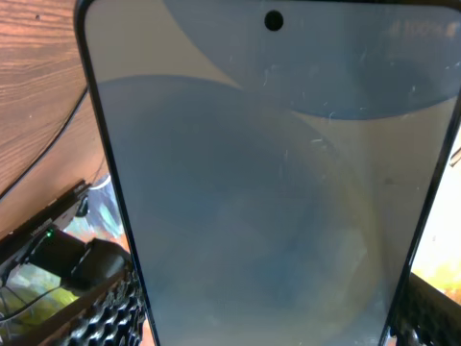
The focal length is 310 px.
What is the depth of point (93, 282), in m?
0.464
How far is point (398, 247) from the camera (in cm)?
7.7
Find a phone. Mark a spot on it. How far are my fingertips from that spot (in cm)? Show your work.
Where the fingertips would meet: pixel (272, 284), depth ≈ 9.5 cm
Phone: pixel (279, 105), depth ≈ 6.3 cm
Ahead = object depth - fingertip depth = 6.3 - 9.5 = -3.2 cm
Right of the fingertips ≈ 0.2 cm
Down from the fingertips ≈ -4.7 cm
Total distance = sqrt(ahead^2 + right^2 + down^2) = sqrt((-3.2)^2 + 0.2^2 + (-4.7)^2) = 5.7 cm
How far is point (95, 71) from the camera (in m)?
0.062
